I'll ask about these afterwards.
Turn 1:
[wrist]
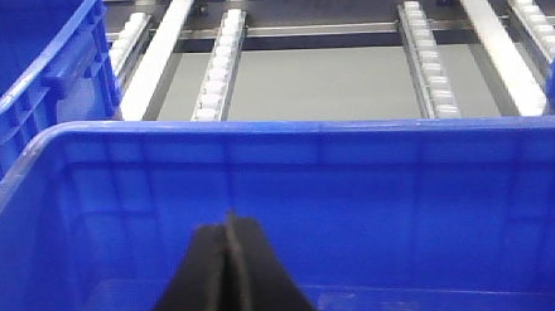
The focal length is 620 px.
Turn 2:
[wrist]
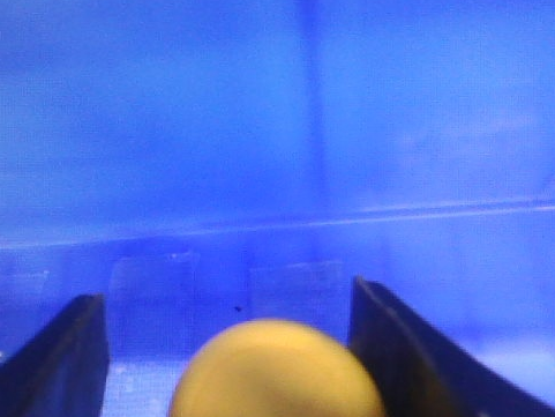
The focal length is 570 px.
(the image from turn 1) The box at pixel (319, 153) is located 34 centimetres from the end effector's fingertips.
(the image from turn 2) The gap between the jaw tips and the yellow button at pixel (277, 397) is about 2 centimetres.
